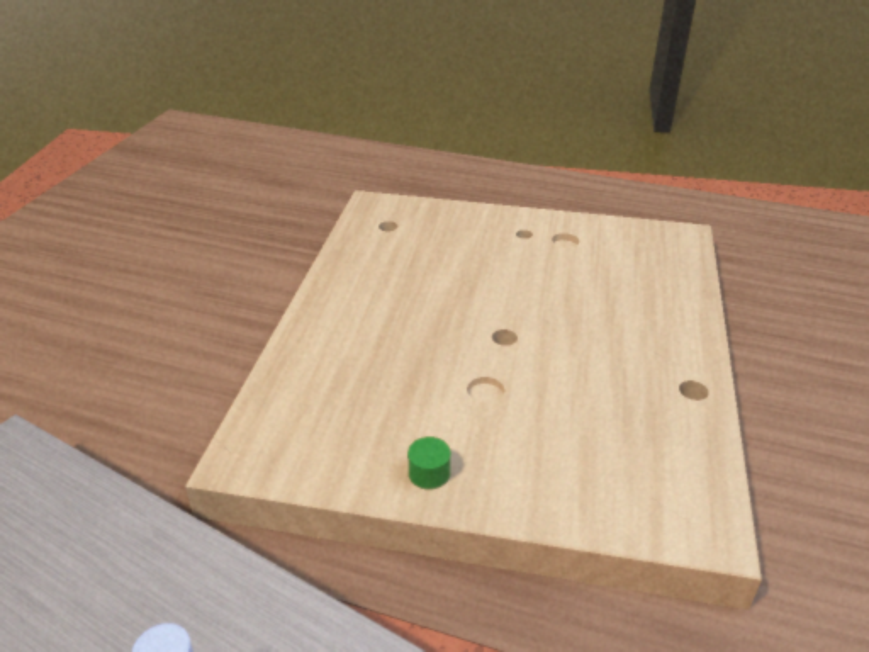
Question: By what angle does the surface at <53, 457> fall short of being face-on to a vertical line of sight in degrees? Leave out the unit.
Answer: 0

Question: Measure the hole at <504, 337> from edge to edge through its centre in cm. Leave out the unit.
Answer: 1

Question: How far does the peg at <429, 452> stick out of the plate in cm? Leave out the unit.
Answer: 1

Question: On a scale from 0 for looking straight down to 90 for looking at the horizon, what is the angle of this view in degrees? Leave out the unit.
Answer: 52

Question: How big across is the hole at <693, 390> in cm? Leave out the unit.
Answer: 1

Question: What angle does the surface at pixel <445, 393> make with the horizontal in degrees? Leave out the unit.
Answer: 0

